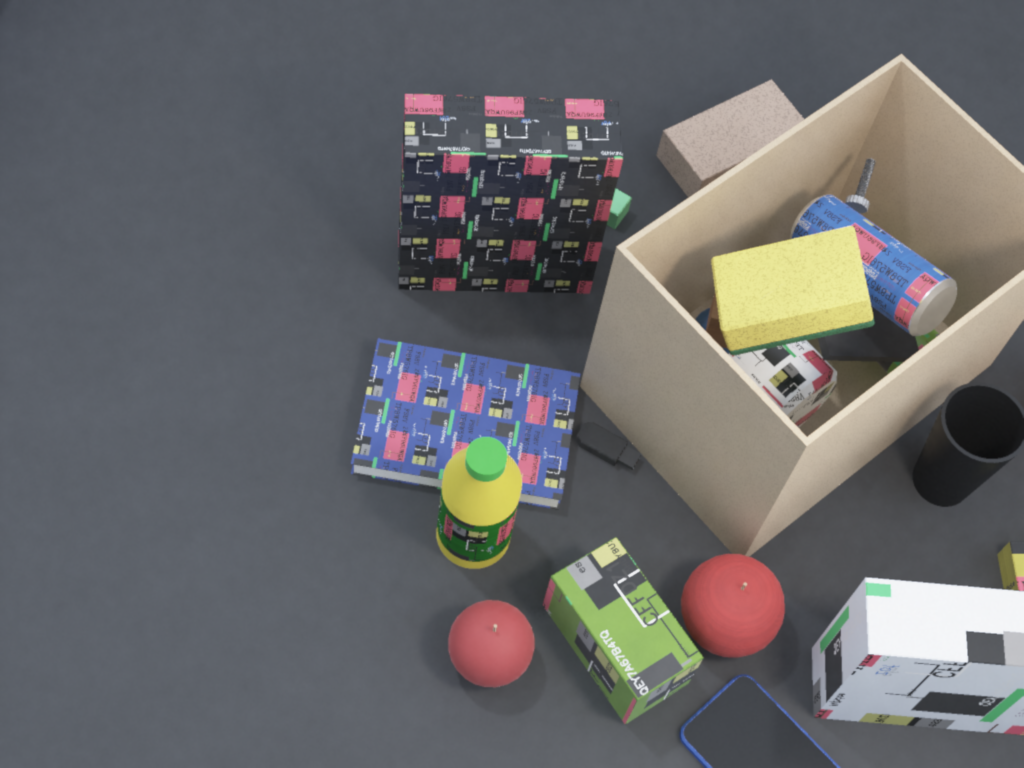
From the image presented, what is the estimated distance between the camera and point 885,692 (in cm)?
122.4

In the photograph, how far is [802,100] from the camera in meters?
1.565

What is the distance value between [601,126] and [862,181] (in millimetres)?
230

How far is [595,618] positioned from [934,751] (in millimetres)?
287

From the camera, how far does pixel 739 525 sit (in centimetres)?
130.7

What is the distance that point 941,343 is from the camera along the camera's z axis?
1202 millimetres

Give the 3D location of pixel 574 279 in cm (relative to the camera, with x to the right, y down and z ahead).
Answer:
(5.3, -8.9, 142.5)

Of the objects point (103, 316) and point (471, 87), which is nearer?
point (103, 316)

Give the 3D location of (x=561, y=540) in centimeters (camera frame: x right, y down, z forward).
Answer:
(4.0, 12.5, 133.9)

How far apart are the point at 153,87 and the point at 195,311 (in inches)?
9.33

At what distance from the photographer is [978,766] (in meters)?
1.283

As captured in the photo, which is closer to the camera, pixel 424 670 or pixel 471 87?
pixel 424 670

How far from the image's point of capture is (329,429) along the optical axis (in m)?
1.367

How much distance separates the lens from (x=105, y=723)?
48.85 inches

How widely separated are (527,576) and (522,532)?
38 millimetres

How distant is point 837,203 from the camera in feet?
4.386
